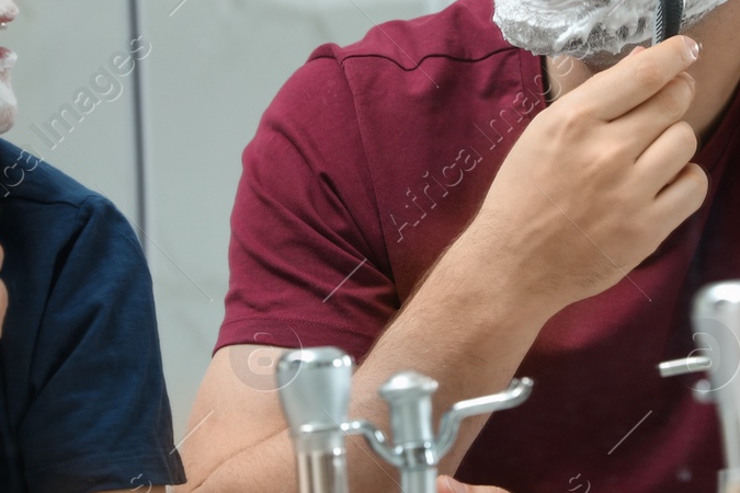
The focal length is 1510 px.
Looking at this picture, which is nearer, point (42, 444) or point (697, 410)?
point (697, 410)

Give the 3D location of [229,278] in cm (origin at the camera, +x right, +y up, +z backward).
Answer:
(-6, -1, -69)

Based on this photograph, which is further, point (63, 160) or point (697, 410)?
point (63, 160)

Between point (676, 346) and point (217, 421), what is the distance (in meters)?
0.21

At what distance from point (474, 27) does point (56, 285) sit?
0.76 ft

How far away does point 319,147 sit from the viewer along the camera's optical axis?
713 mm

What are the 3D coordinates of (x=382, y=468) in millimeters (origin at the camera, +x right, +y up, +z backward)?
(5, -86, -594)

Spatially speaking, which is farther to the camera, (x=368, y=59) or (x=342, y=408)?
(x=368, y=59)

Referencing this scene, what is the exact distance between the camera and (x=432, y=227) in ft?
2.26

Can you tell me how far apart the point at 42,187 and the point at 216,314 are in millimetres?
111

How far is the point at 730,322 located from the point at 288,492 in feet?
0.62

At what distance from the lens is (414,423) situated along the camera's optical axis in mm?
601

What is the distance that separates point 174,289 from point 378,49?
0.15 metres

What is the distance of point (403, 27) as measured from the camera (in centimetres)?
72

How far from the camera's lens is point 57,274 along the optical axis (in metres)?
0.73

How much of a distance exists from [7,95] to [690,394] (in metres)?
0.35

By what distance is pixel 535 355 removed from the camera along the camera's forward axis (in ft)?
2.12

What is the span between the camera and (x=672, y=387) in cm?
62

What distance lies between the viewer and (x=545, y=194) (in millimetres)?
658

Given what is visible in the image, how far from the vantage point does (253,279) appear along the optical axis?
688 millimetres

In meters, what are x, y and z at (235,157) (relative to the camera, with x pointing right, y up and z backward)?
(-0.06, 0.04, -0.73)
